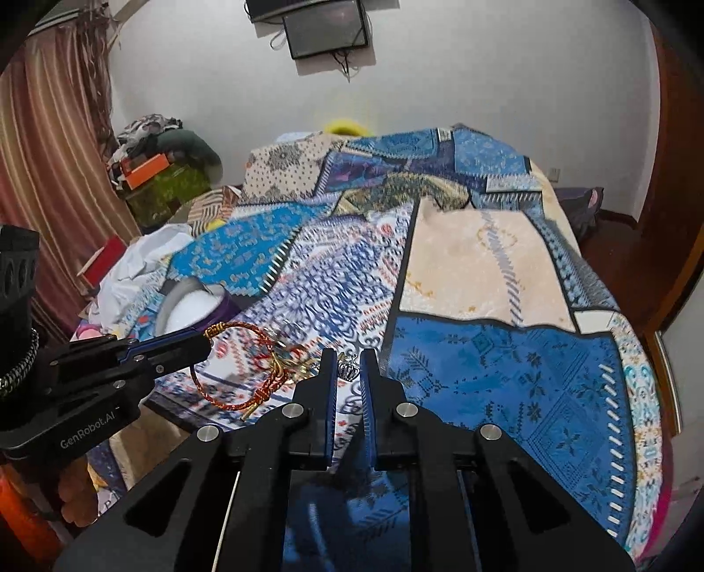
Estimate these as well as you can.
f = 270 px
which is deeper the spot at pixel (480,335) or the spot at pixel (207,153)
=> spot at pixel (207,153)
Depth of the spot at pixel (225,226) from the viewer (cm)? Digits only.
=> 43.5
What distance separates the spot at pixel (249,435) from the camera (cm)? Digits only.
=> 6.9
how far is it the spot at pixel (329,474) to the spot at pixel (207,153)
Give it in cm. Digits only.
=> 186.5
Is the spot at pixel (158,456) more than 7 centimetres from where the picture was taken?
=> Yep.
